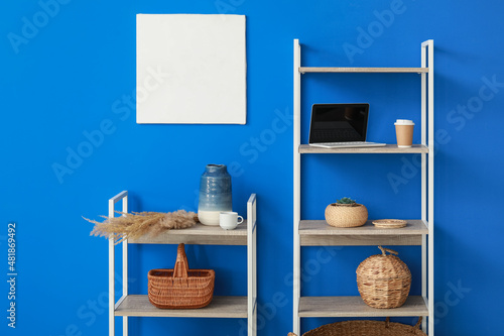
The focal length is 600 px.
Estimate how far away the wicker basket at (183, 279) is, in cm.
258.4
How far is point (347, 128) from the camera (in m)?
2.64
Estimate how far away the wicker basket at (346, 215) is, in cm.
257.6
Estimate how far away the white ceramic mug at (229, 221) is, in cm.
253.5
